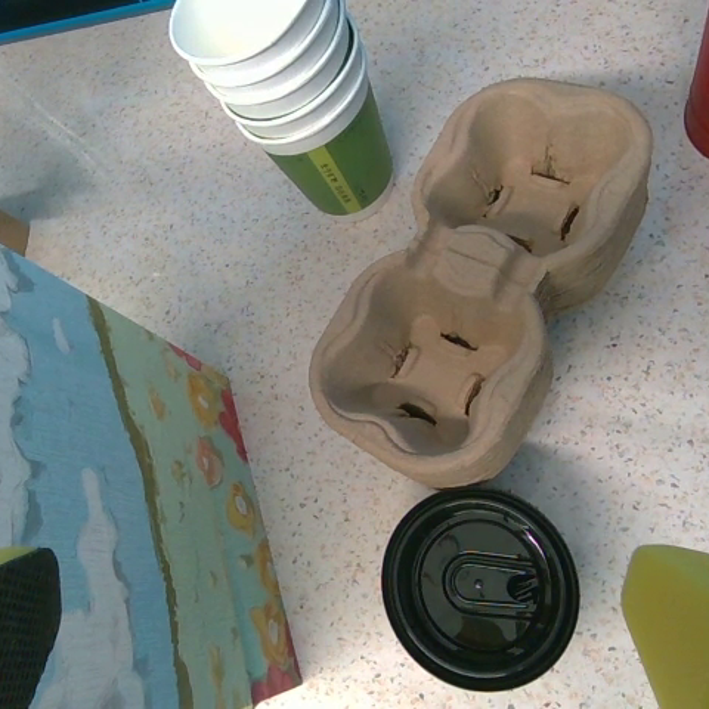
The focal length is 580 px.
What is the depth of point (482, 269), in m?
0.279
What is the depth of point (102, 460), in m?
0.244
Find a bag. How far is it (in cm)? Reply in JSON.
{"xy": [31, 445], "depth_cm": 20.8}
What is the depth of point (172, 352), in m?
0.362
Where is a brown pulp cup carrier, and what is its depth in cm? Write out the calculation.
Location: (443, 362)
Edge pixels: (380, 460), (597, 89)
Span in pixels = sqrt((597 - 380)**2 + (460 - 89)**2) = 430 px
Physical span ~ 21.2 cm
Distance = focal length * physical span / span in pixels = 580 * 21.2 / 430 = 28.6 cm
